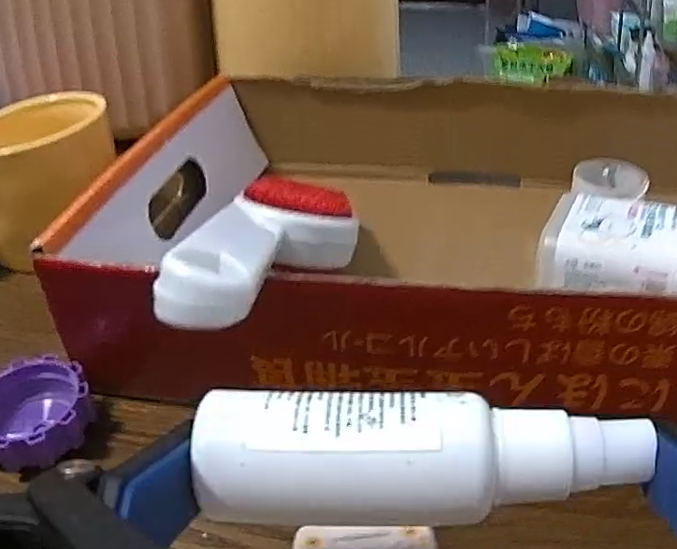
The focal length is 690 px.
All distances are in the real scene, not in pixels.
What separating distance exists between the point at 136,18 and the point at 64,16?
62 mm

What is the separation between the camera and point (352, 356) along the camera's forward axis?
24.5 cm

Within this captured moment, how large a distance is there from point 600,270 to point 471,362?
8.9 cm

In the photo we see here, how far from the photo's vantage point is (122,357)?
10.74 inches

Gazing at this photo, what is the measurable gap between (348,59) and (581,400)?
1.047 feet

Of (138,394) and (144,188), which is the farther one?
(144,188)

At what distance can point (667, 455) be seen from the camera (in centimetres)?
11.6

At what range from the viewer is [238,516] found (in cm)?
12.2

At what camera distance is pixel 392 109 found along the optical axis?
430mm

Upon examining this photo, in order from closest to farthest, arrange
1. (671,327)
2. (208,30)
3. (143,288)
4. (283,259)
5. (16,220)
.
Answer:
(671,327)
(143,288)
(283,259)
(16,220)
(208,30)

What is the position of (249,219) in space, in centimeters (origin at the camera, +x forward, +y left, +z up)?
(25.8, 3.3, 2.0)

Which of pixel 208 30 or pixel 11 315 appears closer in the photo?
pixel 11 315

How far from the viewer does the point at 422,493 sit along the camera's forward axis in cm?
11.8

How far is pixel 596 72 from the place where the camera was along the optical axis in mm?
2342

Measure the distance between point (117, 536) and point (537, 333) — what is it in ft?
0.57

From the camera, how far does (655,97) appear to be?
0.39m

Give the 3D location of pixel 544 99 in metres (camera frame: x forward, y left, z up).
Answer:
(0.405, -0.125, 0.108)

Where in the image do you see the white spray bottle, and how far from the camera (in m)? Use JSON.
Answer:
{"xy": [393, 470], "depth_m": 0.118}
